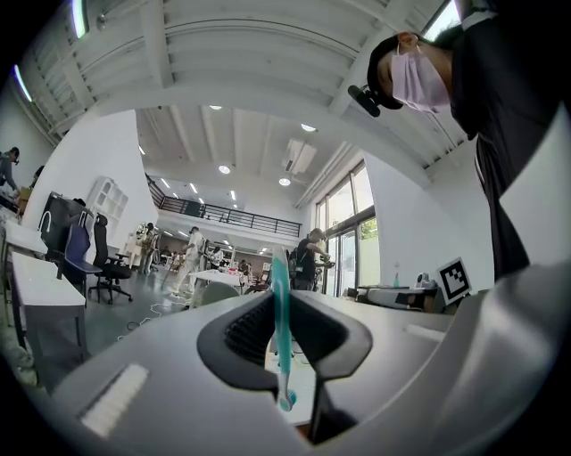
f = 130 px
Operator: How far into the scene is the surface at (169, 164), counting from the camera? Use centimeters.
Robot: around 602.8 centimeters
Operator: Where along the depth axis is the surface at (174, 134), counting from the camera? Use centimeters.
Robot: around 460.2 centimeters
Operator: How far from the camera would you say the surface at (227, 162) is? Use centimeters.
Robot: around 680.6 centimeters
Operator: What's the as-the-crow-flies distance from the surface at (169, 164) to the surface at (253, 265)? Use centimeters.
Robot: around 762.4 centimeters
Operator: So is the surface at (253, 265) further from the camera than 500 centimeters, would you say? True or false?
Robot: true
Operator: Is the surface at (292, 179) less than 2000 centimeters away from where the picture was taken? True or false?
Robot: true
